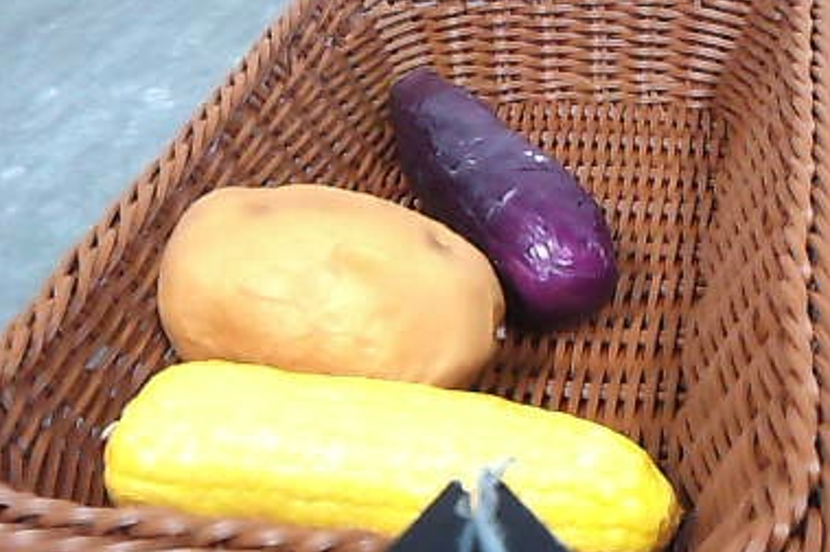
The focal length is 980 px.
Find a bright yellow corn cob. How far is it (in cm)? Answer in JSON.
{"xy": [296, 443], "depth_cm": 21.4}
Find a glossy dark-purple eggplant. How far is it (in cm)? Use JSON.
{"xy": [502, 196], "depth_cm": 27.7}
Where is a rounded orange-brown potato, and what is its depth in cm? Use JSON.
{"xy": [329, 283], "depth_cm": 23.5}
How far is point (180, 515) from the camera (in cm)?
18.7
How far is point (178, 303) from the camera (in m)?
0.248
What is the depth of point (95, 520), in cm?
18.6
